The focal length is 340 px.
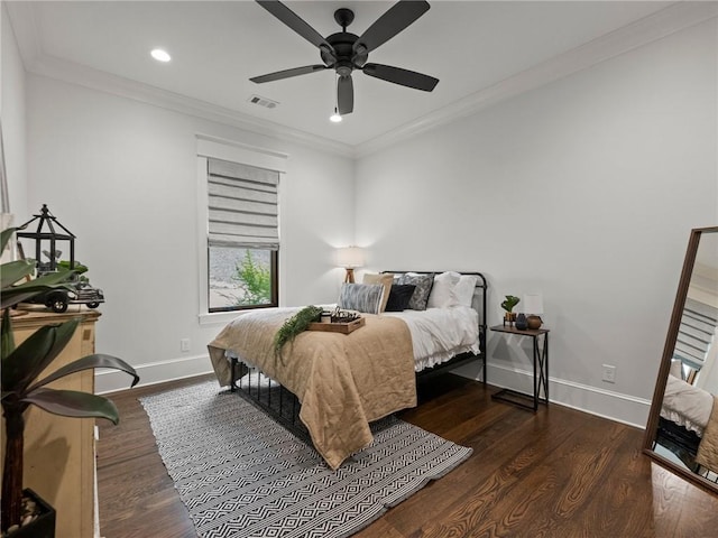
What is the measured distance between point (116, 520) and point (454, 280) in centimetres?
314

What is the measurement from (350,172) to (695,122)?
3831 millimetres

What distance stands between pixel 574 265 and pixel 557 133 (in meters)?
1.19

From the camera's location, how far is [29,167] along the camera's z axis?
2.95m

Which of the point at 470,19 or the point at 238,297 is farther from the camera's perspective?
the point at 238,297

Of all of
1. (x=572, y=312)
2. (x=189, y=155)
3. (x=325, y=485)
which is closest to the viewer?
(x=325, y=485)

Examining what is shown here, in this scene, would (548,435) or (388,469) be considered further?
(548,435)

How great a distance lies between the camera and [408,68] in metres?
3.12

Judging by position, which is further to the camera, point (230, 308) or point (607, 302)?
point (230, 308)

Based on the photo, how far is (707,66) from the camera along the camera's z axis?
236 cm

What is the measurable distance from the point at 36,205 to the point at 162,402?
2.02 metres

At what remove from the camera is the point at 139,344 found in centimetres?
345

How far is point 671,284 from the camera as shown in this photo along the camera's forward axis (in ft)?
8.16

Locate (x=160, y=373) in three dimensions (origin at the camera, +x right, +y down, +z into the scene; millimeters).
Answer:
(-2041, 1081, 3553)

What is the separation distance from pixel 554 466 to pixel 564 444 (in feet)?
1.12

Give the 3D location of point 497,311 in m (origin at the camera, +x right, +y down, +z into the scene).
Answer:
(1.42, 0.43, 3.53)

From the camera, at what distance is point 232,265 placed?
13.9 ft

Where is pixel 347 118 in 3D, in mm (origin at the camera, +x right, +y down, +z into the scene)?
(-142, -1814, 4145)

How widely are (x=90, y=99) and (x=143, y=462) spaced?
3203 millimetres

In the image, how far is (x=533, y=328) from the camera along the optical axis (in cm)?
298

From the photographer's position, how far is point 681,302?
2.28m

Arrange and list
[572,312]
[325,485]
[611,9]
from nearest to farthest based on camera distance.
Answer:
[325,485], [611,9], [572,312]

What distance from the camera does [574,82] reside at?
2.97 m
